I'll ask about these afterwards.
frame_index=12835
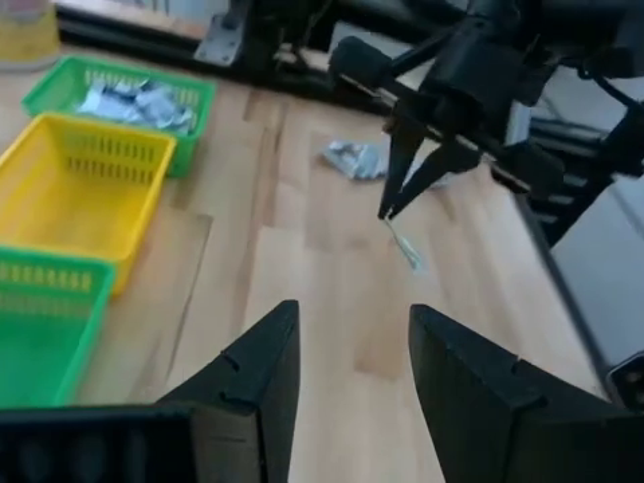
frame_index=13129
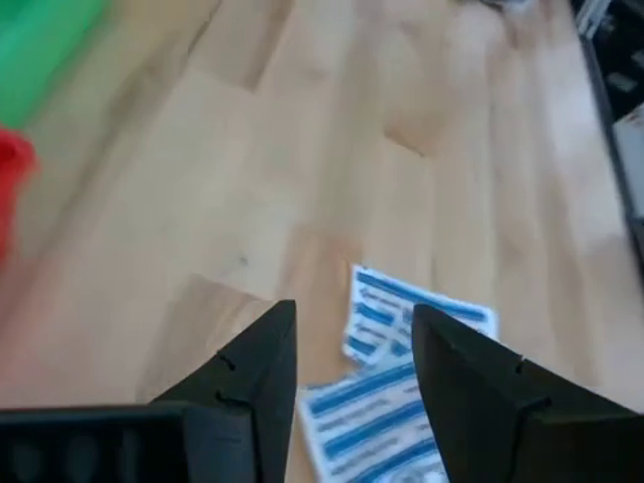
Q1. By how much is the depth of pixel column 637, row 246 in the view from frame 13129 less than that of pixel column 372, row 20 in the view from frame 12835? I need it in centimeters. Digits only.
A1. 57.2

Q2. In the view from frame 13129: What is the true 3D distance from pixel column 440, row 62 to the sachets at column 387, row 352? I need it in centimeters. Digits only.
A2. 26.8

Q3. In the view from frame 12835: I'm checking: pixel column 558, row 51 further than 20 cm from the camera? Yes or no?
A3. Yes.

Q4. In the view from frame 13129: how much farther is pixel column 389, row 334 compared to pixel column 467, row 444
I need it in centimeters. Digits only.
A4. 14.4

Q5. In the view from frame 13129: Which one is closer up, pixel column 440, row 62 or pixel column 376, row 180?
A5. pixel column 376, row 180

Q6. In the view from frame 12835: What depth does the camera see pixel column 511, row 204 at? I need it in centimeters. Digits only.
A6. 56.2

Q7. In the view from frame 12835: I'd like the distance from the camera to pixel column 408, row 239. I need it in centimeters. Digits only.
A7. 46.0

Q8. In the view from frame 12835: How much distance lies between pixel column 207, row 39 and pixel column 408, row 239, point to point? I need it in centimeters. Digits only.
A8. 42.4

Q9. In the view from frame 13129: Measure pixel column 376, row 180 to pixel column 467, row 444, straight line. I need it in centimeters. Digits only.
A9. 21.2

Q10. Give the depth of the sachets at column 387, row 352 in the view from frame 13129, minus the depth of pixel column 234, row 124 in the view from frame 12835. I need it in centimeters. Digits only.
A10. -31.8

